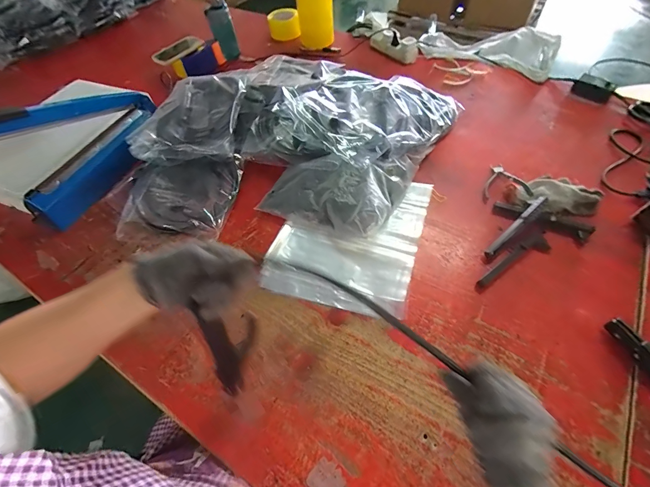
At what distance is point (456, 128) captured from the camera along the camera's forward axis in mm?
821

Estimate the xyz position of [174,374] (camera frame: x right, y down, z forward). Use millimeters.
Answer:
(-248, 217, 510)

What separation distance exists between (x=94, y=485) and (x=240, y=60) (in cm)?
121.8

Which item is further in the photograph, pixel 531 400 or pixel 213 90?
pixel 213 90

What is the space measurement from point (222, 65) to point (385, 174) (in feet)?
2.646

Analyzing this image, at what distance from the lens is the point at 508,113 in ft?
2.826

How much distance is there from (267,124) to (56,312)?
0.595 metres

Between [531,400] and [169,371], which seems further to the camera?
[169,371]

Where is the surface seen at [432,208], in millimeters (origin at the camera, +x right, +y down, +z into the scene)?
(234, -77, 676)

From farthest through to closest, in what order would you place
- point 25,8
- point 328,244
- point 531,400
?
1. point 25,8
2. point 328,244
3. point 531,400

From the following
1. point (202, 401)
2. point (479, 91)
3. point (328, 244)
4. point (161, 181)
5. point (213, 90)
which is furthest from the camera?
point (479, 91)

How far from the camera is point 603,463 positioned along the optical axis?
1.346 ft

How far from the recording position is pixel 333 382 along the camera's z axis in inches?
19.38

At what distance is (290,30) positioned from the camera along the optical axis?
1.224m

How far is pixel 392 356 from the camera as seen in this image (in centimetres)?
50.9

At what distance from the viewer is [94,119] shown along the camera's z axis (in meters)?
0.741

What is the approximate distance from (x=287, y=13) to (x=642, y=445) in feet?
4.924

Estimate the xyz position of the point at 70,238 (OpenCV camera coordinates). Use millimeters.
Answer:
(-562, -12, 683)

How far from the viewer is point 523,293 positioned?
0.549 meters

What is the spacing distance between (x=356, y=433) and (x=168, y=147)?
0.705 m

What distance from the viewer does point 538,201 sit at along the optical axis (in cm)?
62.4

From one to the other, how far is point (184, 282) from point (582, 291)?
2.100ft

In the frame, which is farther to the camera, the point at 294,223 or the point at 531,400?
the point at 294,223
